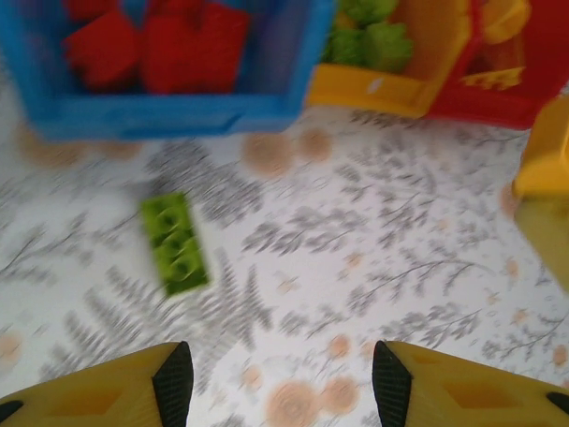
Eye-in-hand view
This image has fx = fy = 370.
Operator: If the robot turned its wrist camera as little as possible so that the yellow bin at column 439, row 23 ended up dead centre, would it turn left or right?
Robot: right
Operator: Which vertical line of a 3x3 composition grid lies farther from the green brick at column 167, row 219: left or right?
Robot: right
